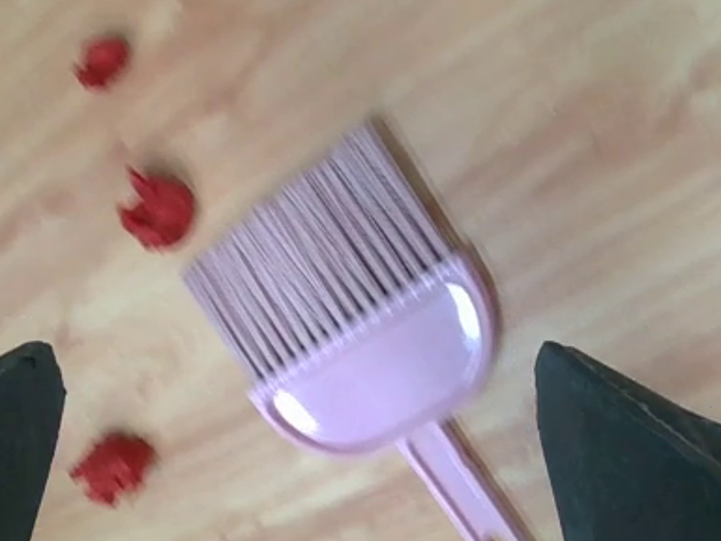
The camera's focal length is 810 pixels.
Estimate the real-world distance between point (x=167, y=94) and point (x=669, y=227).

About 8.3 inches.

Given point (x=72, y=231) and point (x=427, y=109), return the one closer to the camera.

Point (x=427, y=109).

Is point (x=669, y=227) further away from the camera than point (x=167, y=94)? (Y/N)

N.

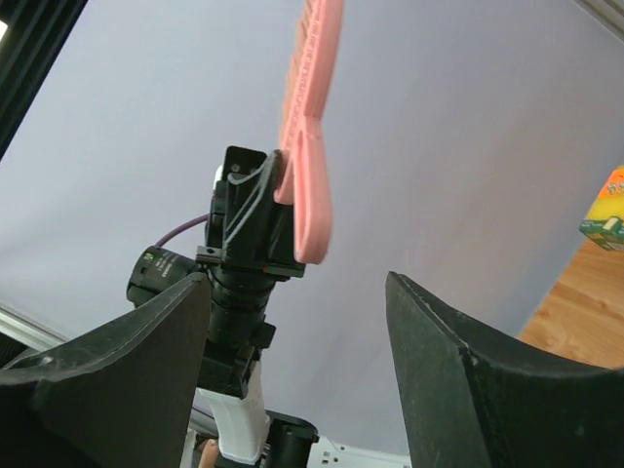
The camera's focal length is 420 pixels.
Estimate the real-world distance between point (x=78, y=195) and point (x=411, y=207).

About 23.1 inches.

